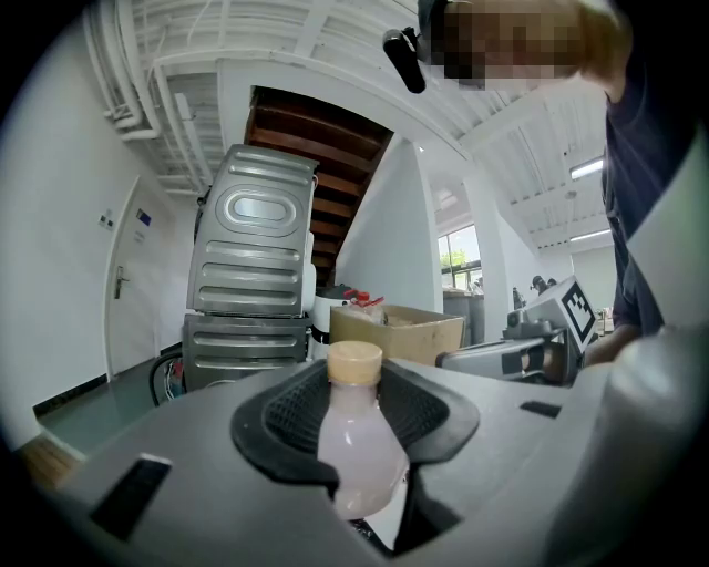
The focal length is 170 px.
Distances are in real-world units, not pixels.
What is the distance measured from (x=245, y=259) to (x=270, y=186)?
37.1 cm

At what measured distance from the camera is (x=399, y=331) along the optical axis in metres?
0.567

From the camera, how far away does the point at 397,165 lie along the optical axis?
1.423 metres

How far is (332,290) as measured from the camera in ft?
4.785

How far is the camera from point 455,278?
476.7 cm

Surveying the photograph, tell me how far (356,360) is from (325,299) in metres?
1.338

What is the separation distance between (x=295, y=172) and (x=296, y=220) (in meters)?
0.283

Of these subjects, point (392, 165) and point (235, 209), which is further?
point (392, 165)

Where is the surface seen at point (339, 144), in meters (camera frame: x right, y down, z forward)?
(-0.149, -1.309, 1.322)

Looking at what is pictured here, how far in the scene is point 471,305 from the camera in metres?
1.483

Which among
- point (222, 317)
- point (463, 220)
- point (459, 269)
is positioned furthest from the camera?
point (459, 269)

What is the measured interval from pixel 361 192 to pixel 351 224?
400mm

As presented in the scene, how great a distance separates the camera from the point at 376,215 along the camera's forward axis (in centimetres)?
172.6

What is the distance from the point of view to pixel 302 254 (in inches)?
28.64

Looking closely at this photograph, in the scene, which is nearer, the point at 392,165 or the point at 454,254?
the point at 392,165

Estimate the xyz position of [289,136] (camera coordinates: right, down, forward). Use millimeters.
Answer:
(-586, -1301, 1158)

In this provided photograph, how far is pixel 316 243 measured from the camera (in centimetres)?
215.9
